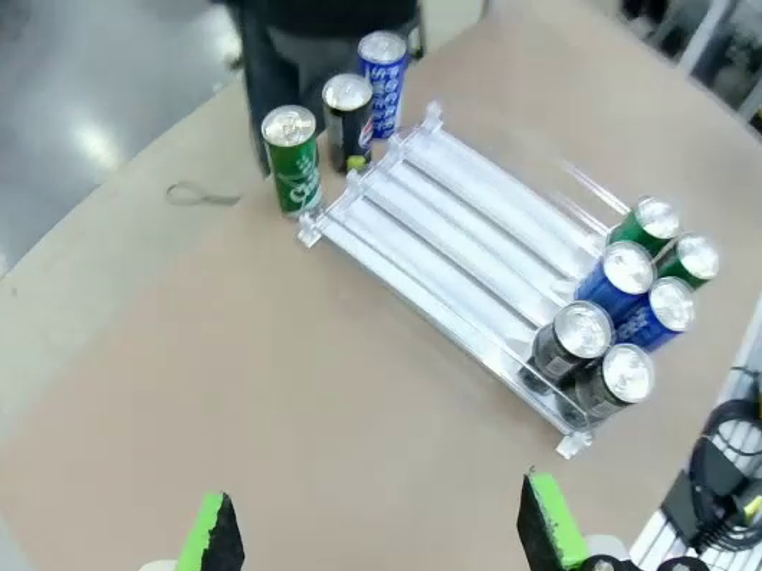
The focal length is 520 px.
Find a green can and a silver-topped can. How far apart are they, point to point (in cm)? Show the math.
Green can: at (289, 128), depth ≈ 47.6 cm
Silver-topped can: at (577, 337), depth ≈ 40.7 cm
Gap in the image plane ≈ 32.2 cm
Depth gap = 47.6 - 40.7 = 6.9 cm
Straight-line distance = √(gap in the image plane² + depth gap²) = √(32.2² + 6.9²) = 32.9 cm
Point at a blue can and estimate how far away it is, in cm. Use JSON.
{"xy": [383, 49], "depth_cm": 50.3}
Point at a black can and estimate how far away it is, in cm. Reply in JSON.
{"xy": [347, 92], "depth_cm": 51.2}
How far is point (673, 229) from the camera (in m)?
0.419
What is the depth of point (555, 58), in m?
0.677
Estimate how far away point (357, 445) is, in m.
0.509
